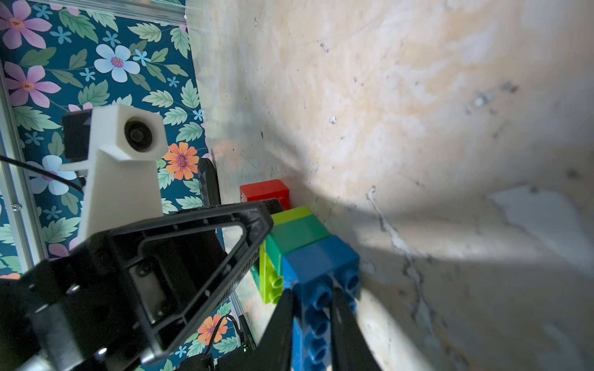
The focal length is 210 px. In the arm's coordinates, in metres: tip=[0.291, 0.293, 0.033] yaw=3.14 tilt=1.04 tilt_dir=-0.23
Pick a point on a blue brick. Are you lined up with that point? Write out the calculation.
Blue brick: pixel (318, 267)
Where the gripper would land if lowered vertically: (348, 279)
Error right in the image ≈ 0.003 m
Error up in the image ≈ 0.016 m
Image right, in the arm's axes = (cos(yaw), sin(yaw)) = (cos(3.14), sin(3.14)) = (-1.000, 0.002)
Image up, in the arm's axes = (-sin(yaw), cos(yaw)) = (-0.002, -1.000)
Move = error right × image right + error up × image up = 0.003 × (-1.000, 0.002) + 0.016 × (-0.002, -1.000) = (-0.003, -0.016) m
Target = tip + move = (0.291, 0.293) + (-0.003, -0.016) = (0.288, 0.277) m
Distance to move = √((-0.003)² + (-0.016)²) = 0.016 m
Lined up (within 0.02 m)? 0.016 < 0.02, so yes
